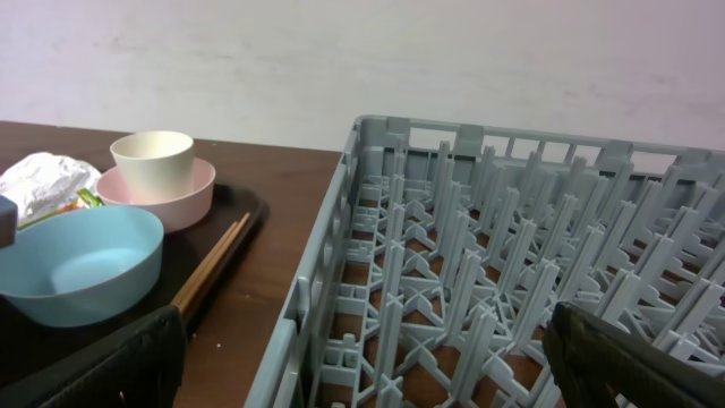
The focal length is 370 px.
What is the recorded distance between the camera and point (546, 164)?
0.481 meters

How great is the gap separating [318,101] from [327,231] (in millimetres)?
369

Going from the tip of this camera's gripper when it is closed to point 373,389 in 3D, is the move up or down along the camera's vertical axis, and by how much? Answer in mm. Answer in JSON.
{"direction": "down", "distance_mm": 90}

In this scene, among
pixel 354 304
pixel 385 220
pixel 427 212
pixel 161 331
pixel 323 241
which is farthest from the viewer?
pixel 427 212

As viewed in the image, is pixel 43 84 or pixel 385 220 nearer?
pixel 385 220

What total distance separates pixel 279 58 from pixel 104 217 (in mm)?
339

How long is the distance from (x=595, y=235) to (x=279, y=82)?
475 mm

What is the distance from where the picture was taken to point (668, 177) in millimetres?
439

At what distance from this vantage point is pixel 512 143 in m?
0.470

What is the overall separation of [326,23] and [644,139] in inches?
20.30

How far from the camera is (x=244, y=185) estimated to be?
49.9 centimetres

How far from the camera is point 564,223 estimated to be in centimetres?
35.0

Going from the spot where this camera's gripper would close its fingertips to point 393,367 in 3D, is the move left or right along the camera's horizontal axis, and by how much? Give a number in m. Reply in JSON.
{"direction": "right", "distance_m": 0.025}

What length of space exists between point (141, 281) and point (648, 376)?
31.4 cm

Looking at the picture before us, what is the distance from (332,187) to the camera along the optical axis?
0.300 metres

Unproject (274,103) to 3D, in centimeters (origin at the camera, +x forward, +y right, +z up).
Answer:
(59.2, -13.6, 15.9)

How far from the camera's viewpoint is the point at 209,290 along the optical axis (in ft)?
1.045

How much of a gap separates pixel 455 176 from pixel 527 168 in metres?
0.091

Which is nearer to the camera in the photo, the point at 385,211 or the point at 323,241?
the point at 323,241

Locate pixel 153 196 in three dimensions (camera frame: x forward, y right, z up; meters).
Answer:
(0.366, -0.206, 0.006)

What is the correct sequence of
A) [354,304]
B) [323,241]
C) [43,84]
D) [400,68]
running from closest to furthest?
[323,241], [354,304], [400,68], [43,84]

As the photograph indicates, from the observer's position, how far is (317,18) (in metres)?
0.525

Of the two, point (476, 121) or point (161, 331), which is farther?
point (476, 121)

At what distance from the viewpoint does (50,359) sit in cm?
25.5

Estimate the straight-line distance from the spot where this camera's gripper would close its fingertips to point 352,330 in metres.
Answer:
0.210

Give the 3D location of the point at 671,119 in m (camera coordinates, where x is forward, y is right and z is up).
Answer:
(0.545, 0.467, 0.124)

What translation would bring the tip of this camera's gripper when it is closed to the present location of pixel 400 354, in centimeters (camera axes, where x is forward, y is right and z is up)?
(18.3, 3.1, -8.0)
